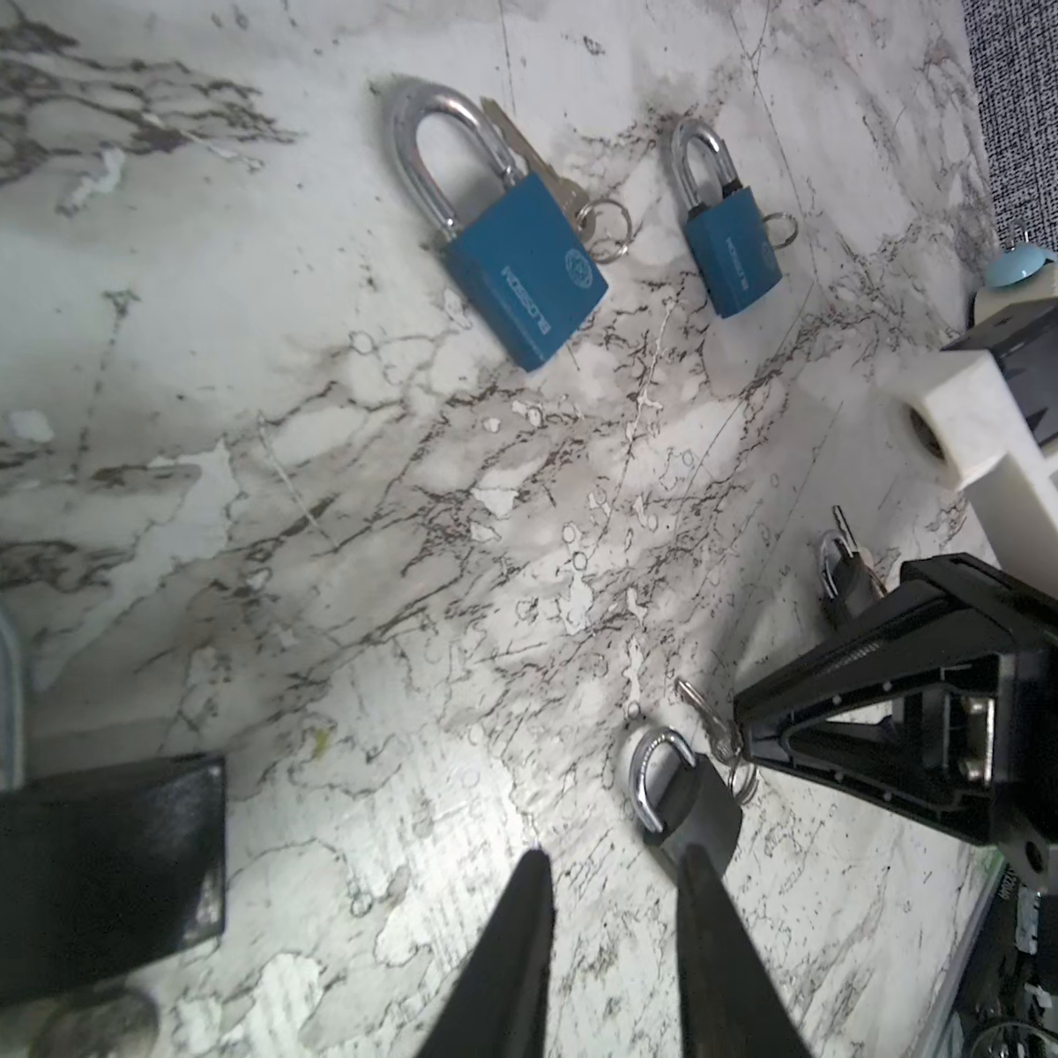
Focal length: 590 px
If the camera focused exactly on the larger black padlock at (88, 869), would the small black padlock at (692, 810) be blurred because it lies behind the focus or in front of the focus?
Behind the focus.
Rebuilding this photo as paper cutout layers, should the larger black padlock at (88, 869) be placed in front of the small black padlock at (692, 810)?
Yes.
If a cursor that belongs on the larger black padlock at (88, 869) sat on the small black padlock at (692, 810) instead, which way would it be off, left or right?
Right.
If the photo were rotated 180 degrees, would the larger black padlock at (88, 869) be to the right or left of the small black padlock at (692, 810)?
Right.
